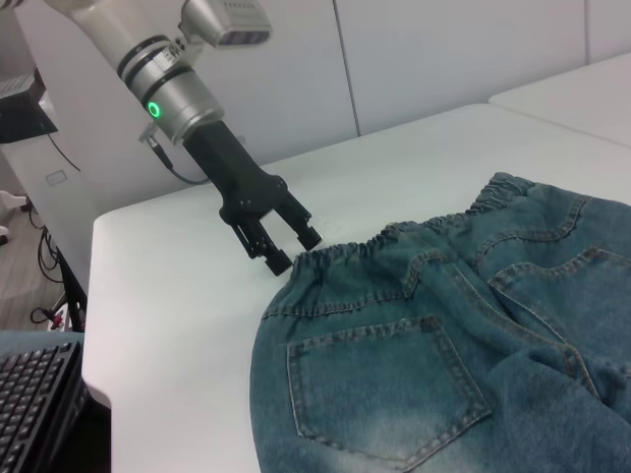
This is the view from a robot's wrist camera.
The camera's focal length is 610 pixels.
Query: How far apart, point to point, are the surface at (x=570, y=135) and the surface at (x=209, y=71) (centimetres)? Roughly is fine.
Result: 46
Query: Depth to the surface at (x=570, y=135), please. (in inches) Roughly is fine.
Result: 28
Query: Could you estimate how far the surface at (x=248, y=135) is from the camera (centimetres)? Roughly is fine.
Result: 88
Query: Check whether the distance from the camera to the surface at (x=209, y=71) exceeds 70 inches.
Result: no
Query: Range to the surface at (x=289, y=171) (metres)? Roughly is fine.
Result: 0.84
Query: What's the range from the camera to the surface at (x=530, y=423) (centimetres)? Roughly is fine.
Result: 35
